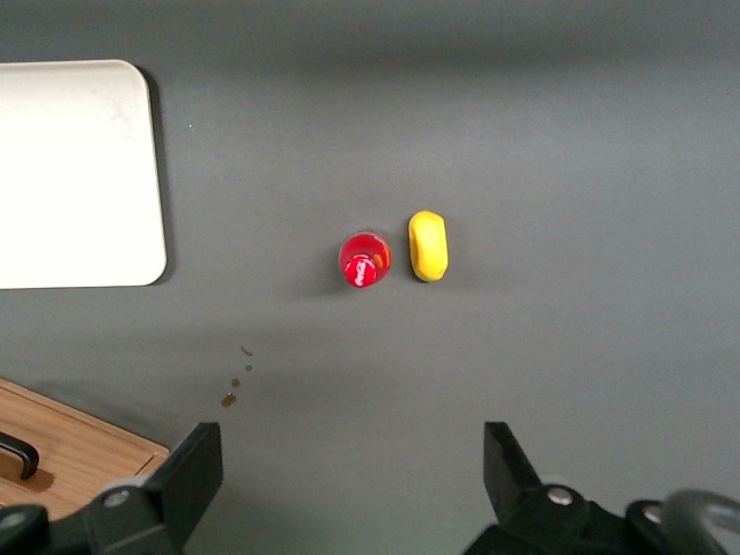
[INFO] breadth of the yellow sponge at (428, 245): 4.1 cm
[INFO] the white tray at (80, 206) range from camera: 55.1 cm
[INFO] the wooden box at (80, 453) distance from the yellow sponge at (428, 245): 48.3 cm
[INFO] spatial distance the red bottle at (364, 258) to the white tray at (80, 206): 40.6 cm
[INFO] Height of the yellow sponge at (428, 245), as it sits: 4.5 cm
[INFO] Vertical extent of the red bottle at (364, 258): 18.3 cm
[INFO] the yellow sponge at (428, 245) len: 8.2 cm
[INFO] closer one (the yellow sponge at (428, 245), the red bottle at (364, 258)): the red bottle
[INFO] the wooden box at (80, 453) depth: 52.9 cm
